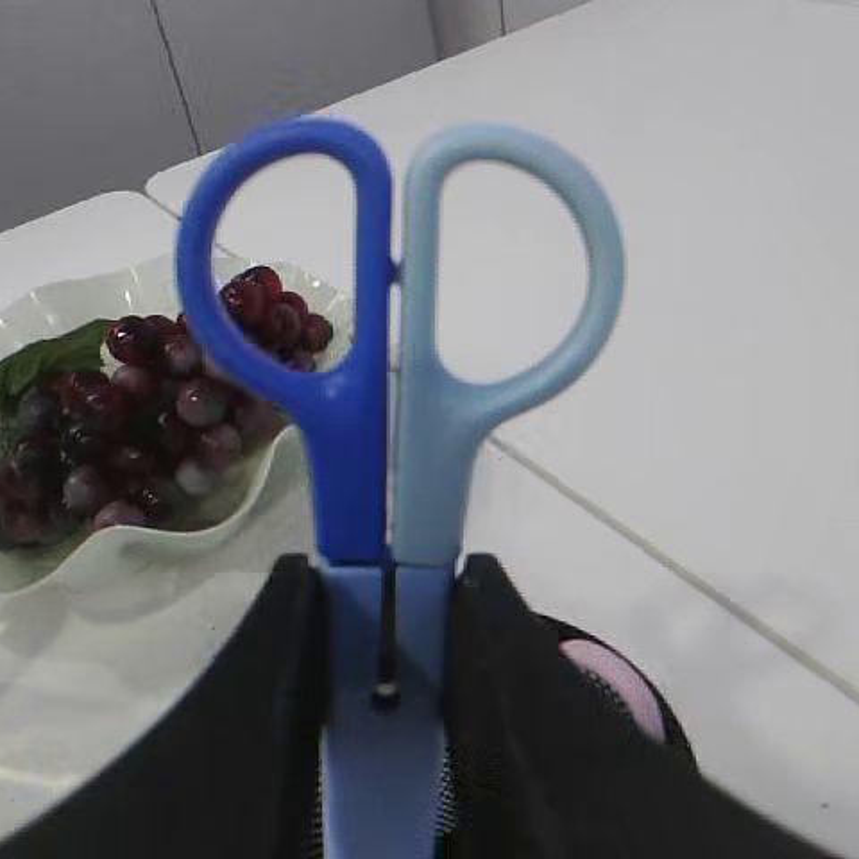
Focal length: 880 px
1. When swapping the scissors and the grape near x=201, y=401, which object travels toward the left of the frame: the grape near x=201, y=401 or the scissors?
the scissors
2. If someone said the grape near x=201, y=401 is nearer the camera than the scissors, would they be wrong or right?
wrong
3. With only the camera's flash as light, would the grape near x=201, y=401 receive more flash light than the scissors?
no
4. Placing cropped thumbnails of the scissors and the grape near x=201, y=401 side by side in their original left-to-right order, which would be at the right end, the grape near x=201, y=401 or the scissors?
the scissors
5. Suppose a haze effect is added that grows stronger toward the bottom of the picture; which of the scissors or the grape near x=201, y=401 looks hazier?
the scissors
